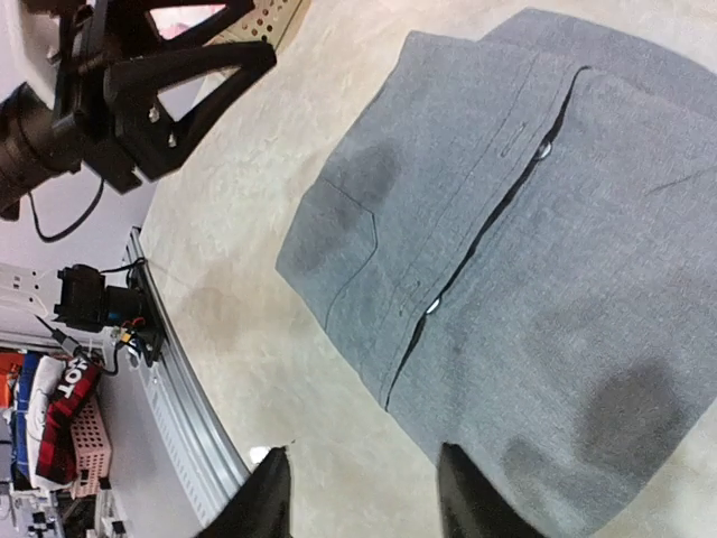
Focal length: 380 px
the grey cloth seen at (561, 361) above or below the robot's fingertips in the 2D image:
Above.
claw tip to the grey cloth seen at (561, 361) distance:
0.090 metres.
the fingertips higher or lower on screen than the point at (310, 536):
Higher.
